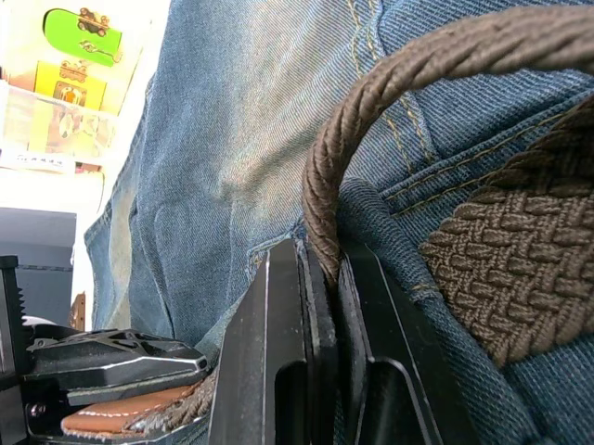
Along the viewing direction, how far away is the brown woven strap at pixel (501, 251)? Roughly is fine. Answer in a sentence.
Along the camera's viewing axis, the brown woven strap at pixel (501, 251) is 7cm out.
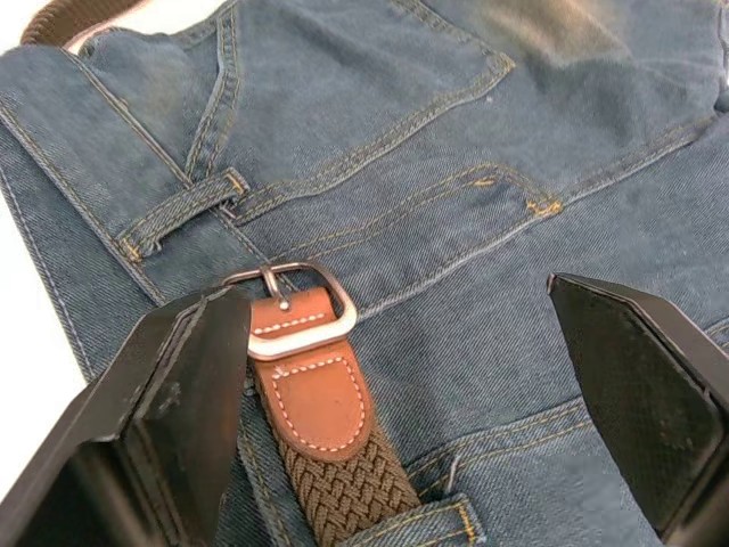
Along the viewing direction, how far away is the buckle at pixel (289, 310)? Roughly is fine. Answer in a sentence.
Along the camera's viewing axis, the buckle at pixel (289, 310) is 15cm out.
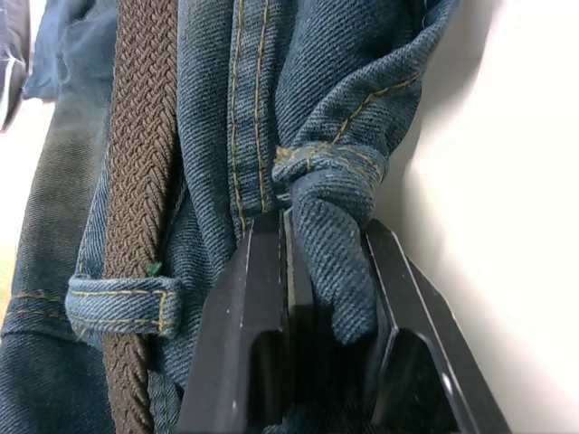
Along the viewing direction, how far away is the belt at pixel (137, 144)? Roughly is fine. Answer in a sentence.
Along the camera's viewing axis, the belt at pixel (137, 144) is 10cm out.
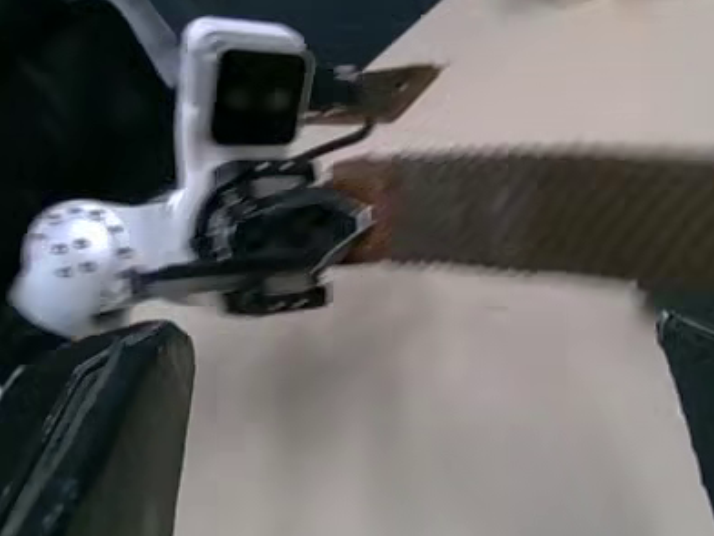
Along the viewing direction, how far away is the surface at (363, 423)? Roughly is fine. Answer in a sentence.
Along the camera's viewing axis, the surface at (363, 423) is 35cm out.
